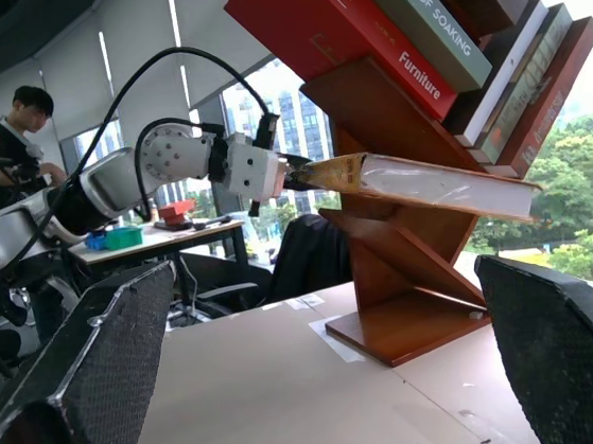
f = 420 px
How far into the scene is the point at (458, 113), counting from the camera?
[A] 28.6 in [B] 16.6 in
[B]
The point at (91, 413) nearer to the lens than the point at (306, 268)?
[A] Yes [B] No
[A]
Estimate the distance from the camera to the point at (404, 428).
[A] 8.9 in [B] 14.1 in
[B]
Say the depth of the point at (545, 337).
[A] 4.8 in [B] 2.9 in [C] 13.0 in [D] 7.9 in
[B]
What's the distance from my viewpoint to the point at (399, 21)?
[A] 14.6 in [B] 30.3 in
[A]
Find the distance between the point at (551, 39) and the camera.
[A] 8.1 in [B] 16.2 in [C] 11.4 in
[B]
